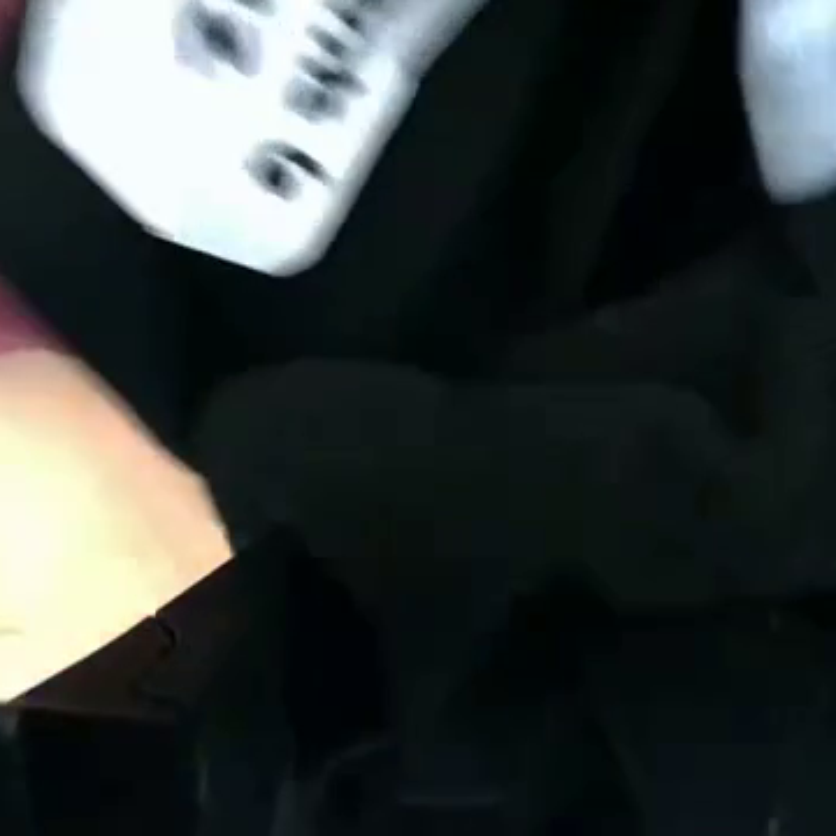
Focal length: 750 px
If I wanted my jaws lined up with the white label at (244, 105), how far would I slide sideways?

Close to 2.3 centimetres left.

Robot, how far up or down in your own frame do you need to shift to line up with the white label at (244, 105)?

Estimate: 5.9 centimetres up.

